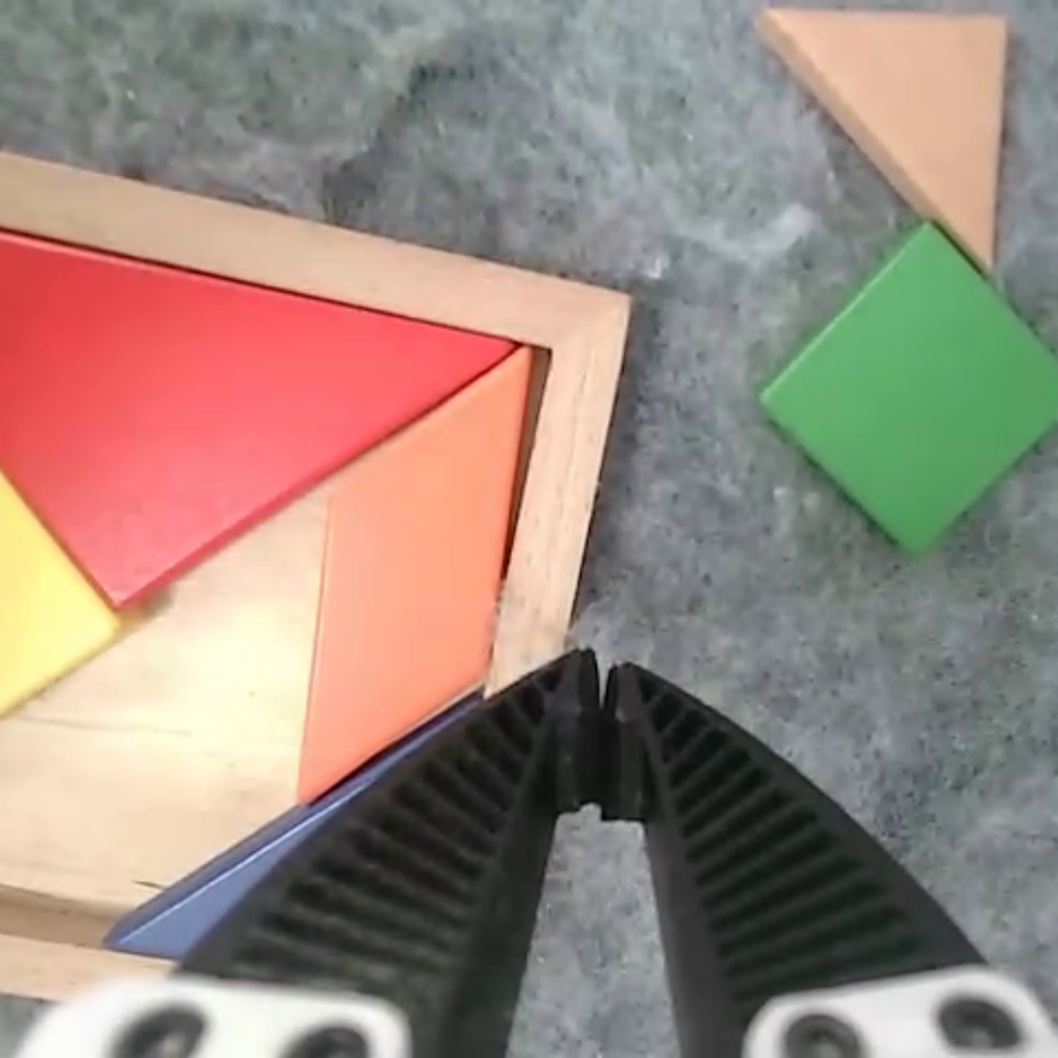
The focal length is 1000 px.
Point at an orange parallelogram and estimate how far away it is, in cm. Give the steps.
Location: (406, 583)
Edges: (325, 561), (499, 588)
Apparent span = √((499 - 325)² + (588 - 561)²) = 176 px
True span ≈ 2.5 cm
Depth = focal length · true span / apparent span = 1000 · 2.5 / 176 = 14.2 cm
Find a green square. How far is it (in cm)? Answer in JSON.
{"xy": [922, 386], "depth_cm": 14.9}
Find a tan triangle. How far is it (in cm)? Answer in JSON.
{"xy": [902, 100], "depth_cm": 14.2}
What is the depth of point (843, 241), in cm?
15.3
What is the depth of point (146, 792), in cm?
15.7
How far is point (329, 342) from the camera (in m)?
0.140
